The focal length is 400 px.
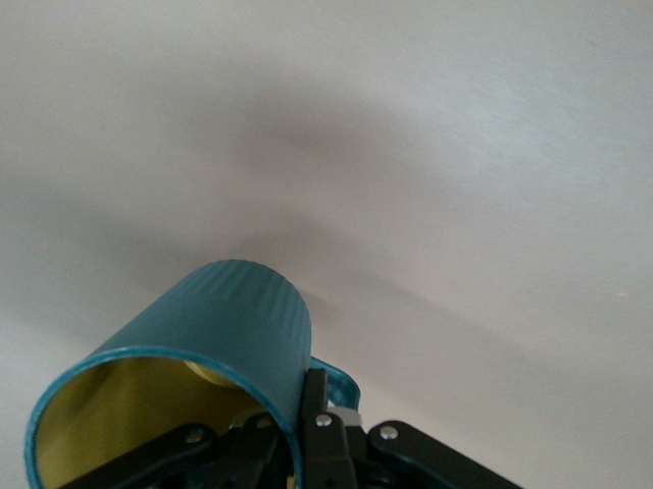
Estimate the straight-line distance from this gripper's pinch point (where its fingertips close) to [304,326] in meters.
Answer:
0.027

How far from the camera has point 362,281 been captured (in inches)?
10.87

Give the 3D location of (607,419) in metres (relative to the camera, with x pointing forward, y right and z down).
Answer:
(0.281, 0.200, 0.125)

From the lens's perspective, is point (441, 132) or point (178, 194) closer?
point (441, 132)

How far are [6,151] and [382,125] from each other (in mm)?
271

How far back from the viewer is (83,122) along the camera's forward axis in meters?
0.270

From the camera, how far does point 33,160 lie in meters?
0.284

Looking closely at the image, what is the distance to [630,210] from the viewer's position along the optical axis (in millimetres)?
237

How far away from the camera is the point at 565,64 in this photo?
0.717ft

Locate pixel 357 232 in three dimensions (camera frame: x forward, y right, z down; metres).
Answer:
(0.266, 0.019, -0.009)

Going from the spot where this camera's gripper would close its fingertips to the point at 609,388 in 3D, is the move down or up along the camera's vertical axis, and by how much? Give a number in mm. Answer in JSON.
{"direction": "down", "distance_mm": 40}

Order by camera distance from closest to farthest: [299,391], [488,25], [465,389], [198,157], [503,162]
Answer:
[299,391]
[488,25]
[503,162]
[198,157]
[465,389]

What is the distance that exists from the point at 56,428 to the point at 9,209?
0.245m

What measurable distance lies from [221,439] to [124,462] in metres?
0.027

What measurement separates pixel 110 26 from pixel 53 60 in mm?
49

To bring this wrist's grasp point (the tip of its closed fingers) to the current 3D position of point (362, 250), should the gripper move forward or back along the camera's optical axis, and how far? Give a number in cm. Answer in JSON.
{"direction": "forward", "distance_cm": 10.5}

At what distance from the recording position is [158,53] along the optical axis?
24.9 centimetres

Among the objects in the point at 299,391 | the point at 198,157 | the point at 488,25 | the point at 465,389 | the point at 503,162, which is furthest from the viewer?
the point at 465,389

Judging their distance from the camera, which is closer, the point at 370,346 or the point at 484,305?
the point at 484,305

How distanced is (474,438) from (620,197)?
0.201 m

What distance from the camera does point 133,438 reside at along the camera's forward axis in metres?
0.163

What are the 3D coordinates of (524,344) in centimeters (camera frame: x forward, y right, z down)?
(27.3, 13.6, 6.9)

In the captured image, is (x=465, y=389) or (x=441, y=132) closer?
(x=441, y=132)

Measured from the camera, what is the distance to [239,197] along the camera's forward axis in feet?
0.887

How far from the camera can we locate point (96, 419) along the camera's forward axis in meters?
0.150

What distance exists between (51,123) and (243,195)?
14.5 cm

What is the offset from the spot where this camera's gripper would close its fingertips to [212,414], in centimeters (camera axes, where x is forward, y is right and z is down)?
(3.1, -4.7, 2.4)
